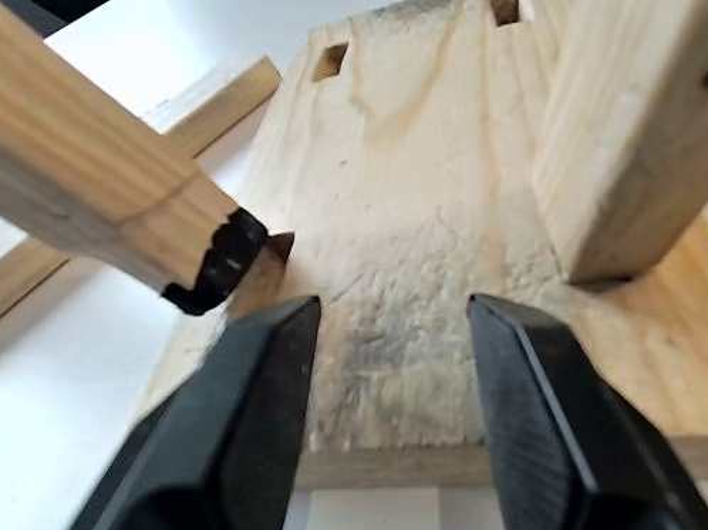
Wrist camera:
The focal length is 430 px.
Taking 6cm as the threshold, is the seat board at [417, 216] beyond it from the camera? Yep
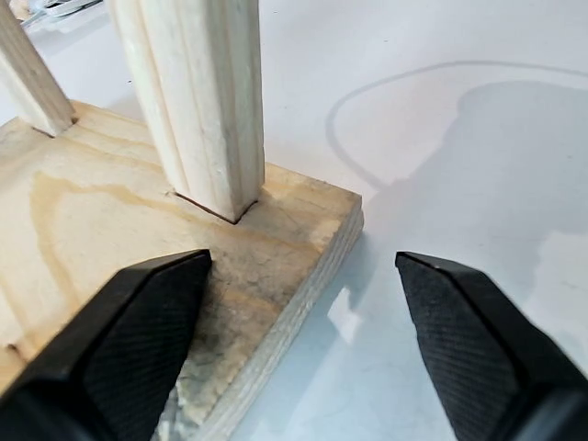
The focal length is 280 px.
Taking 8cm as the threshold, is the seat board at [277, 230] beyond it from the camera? Yep
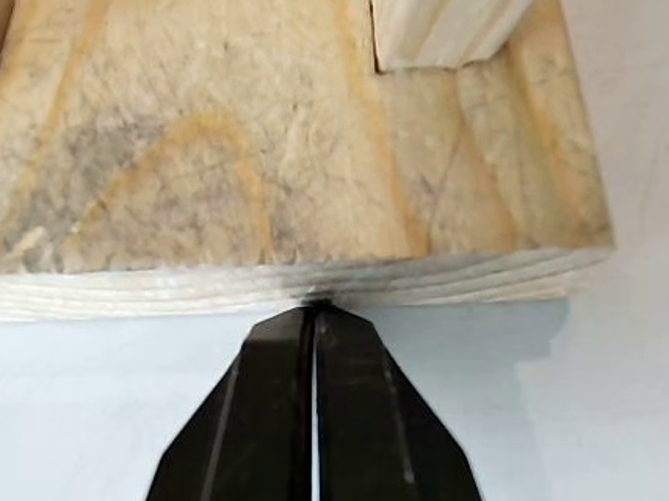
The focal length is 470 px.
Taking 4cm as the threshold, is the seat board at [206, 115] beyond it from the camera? Yep
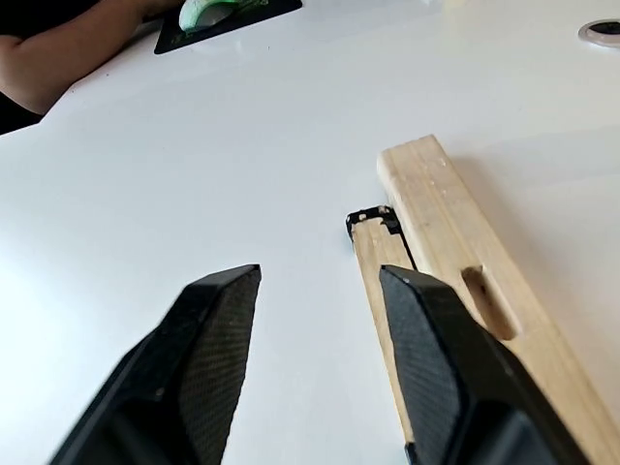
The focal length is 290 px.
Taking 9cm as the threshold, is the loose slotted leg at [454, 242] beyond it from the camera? Yep
